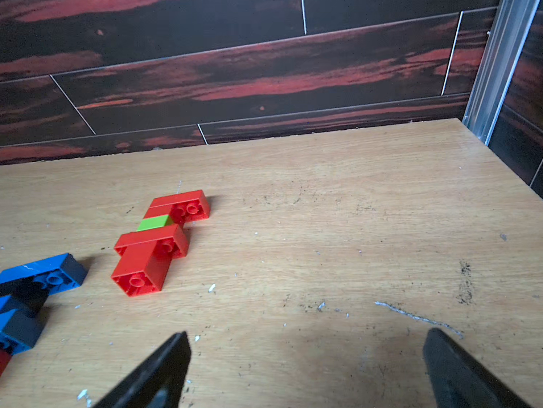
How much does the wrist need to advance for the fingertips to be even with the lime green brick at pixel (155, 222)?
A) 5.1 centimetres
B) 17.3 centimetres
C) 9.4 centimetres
B
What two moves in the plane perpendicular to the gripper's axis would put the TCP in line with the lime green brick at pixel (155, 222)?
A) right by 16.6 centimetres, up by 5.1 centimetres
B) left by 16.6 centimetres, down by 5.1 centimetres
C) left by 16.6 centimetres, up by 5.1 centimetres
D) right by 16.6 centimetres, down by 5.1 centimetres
B
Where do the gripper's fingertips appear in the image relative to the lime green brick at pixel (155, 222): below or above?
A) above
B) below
B
